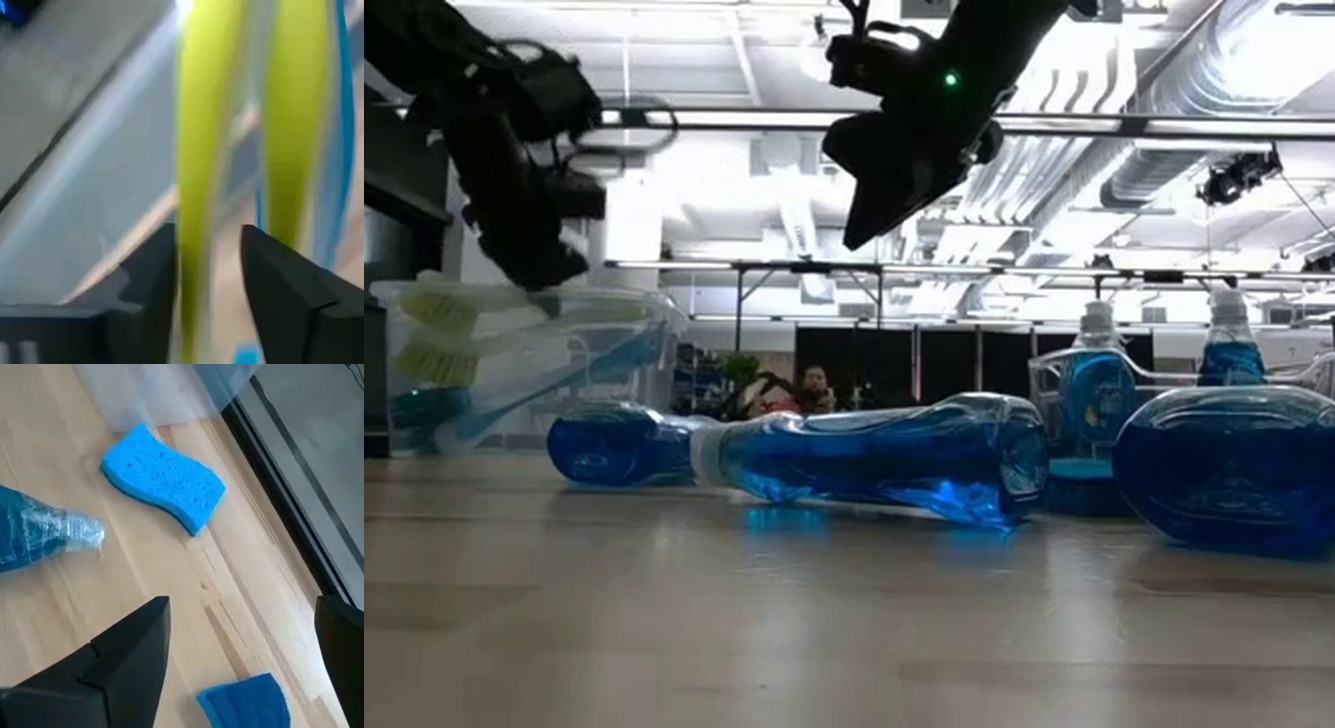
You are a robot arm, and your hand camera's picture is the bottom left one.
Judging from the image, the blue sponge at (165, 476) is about 4 in long.
